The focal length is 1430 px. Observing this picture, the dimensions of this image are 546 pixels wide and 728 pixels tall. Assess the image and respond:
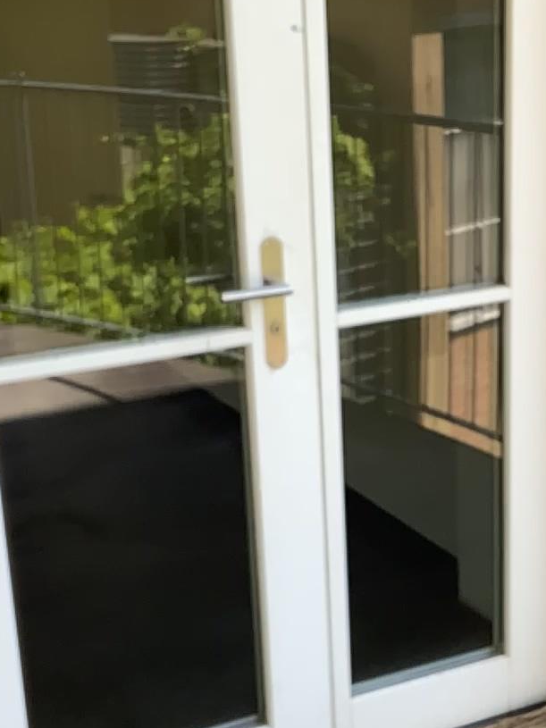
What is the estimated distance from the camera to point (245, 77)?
2.39m

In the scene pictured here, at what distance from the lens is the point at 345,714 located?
2.78m

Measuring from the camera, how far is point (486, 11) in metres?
2.61

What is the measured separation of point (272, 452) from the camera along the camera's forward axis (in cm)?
257

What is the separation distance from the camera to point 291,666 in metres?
2.70

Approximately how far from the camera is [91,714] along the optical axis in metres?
2.61

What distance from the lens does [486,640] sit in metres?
2.94

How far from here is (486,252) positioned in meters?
2.74

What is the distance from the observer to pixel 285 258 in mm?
2492
